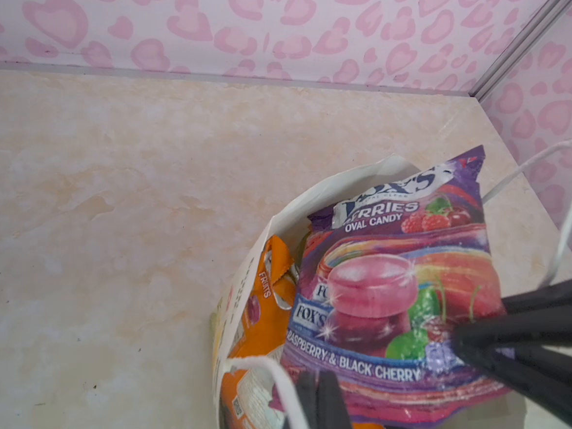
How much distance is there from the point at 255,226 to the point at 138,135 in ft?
0.693

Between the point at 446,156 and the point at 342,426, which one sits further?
the point at 446,156

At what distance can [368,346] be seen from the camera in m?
0.149

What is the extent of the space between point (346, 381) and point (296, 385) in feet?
0.224

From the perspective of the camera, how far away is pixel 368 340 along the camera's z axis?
0.150 metres

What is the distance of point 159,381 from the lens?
0.368 metres

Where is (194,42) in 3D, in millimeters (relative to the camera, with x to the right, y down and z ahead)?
(-151, -271, 556)

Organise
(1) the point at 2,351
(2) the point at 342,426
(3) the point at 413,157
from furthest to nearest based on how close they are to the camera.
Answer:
1. (3) the point at 413,157
2. (1) the point at 2,351
3. (2) the point at 342,426

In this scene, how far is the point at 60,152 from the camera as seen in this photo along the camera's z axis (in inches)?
18.05

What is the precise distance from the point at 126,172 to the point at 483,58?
0.807 meters

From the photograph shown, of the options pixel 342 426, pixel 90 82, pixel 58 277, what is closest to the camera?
pixel 342 426

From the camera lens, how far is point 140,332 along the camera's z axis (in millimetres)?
384

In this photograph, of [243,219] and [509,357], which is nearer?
[509,357]

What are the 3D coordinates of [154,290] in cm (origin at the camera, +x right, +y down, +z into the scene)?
(-15.2, 8.3, 40.8)

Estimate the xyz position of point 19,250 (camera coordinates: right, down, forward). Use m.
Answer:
(-0.292, 0.036, 0.394)

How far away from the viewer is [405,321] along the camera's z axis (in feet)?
0.486

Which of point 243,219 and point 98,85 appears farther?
point 98,85

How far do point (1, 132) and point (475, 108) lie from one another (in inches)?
35.95

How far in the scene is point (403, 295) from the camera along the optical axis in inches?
5.95

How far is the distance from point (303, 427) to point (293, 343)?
0.097 metres

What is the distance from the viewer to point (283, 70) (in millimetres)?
643

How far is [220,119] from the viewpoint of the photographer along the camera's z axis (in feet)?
1.808

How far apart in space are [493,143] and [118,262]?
0.788 m
